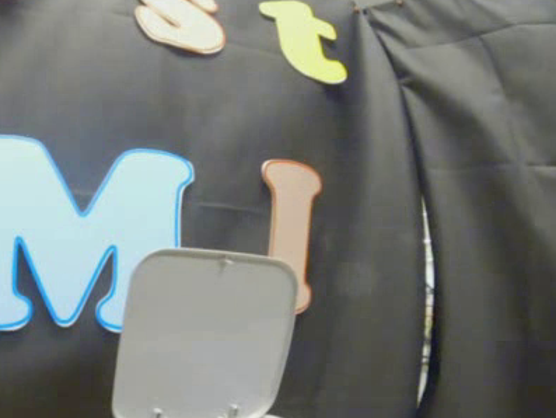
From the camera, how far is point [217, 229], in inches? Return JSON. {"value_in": 31.6}
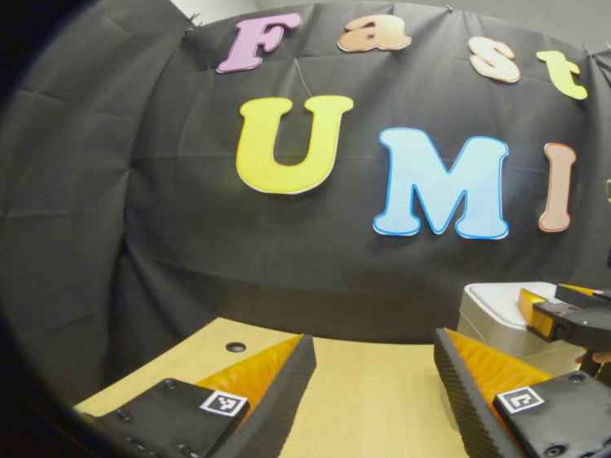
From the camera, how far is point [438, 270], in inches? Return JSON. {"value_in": 25.6}
